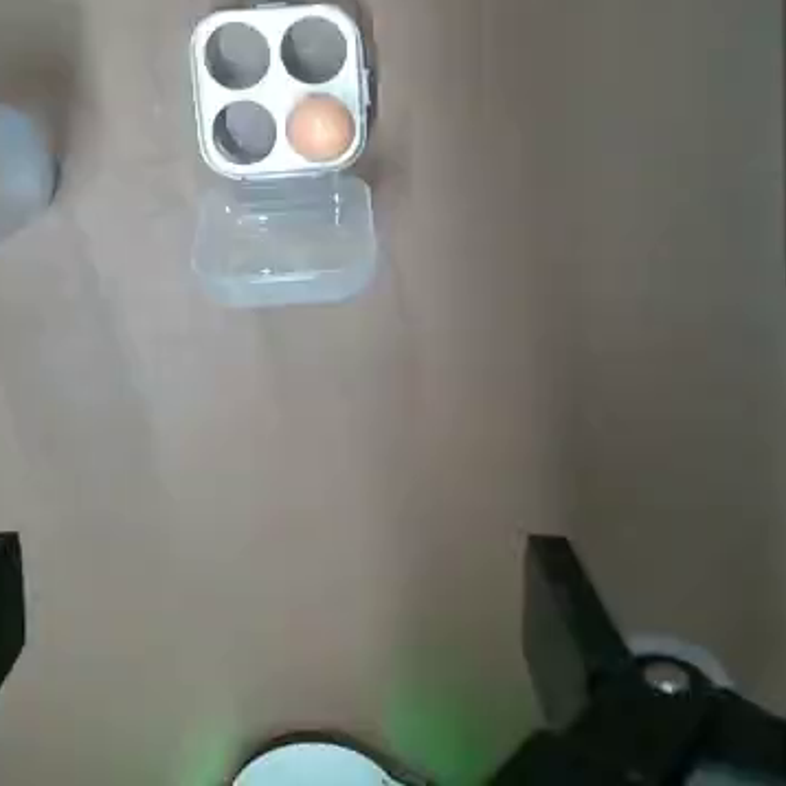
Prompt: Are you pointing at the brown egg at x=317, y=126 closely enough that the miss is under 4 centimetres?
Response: no

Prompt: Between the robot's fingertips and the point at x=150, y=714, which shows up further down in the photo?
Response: the point at x=150, y=714

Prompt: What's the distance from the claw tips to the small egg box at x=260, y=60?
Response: 41.4 centimetres

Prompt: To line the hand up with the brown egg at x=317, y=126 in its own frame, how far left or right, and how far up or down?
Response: 0.2 centimetres to the left; 9.1 centimetres up

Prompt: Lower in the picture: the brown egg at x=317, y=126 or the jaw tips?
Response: the jaw tips

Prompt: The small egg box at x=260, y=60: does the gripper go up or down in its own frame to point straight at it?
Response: up

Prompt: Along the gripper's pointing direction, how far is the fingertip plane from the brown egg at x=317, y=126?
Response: 36.4 centimetres

